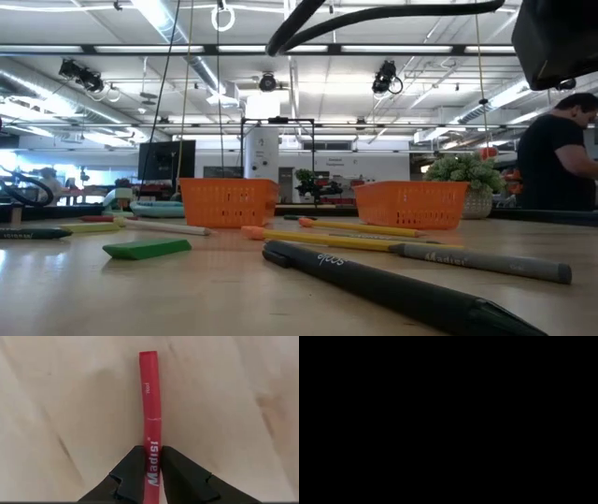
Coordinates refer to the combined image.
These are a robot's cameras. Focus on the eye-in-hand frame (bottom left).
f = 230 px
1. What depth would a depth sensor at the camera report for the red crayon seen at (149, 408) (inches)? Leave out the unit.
3.6
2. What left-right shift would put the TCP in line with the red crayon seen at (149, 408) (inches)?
left: 0.2
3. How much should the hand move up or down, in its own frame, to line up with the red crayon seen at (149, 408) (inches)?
up: 1.1
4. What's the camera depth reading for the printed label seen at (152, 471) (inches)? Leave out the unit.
3.8
